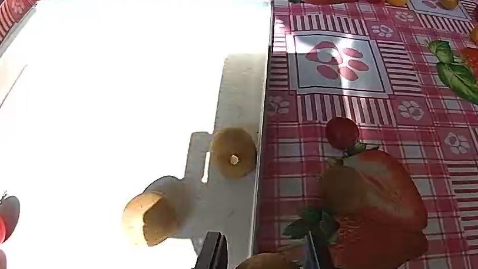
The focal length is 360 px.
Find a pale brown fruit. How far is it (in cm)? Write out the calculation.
Pixel: (233, 151)
Edges: (233, 127), (233, 178)
Apparent size = 178 − 127 = 51 px
True size ≈ 2.7 cm
Depth = focal length × true size ÷ apparent size = 360 × 2.7 ÷ 51 = 19.1 cm
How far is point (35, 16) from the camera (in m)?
0.253
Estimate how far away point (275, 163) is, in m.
0.214
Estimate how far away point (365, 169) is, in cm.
21.3
